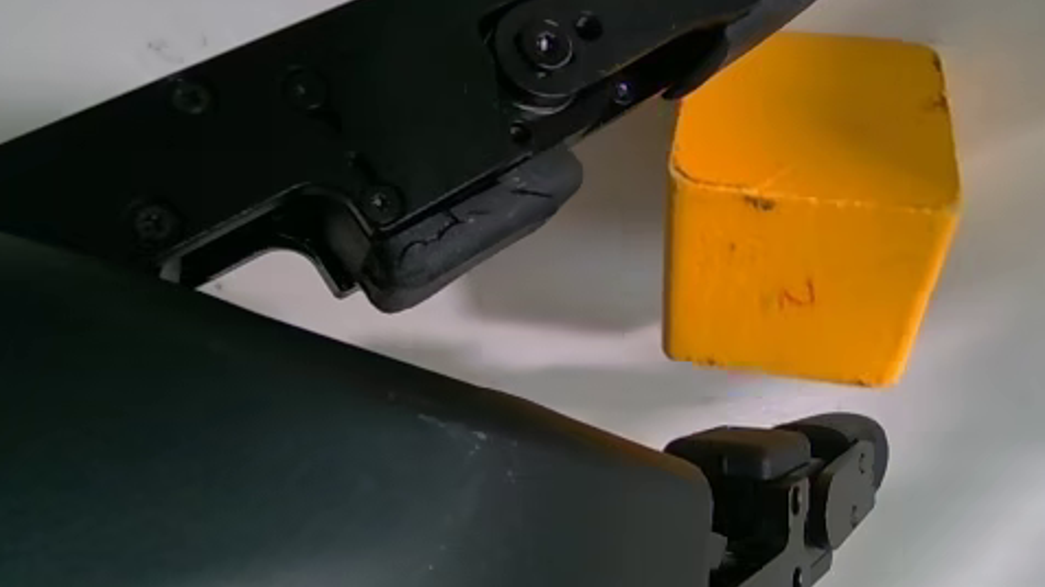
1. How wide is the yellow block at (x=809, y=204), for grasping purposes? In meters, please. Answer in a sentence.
To grasp the yellow block at (x=809, y=204), the gripper must open about 0.046 meters.
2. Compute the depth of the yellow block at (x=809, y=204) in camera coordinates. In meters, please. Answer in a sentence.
Looking through the camera, the yellow block at (x=809, y=204) is about 0.138 meters away.
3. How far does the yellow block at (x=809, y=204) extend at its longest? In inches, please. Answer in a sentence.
The true length of the yellow block at (x=809, y=204), not its pixel size, is 2.6 inches.
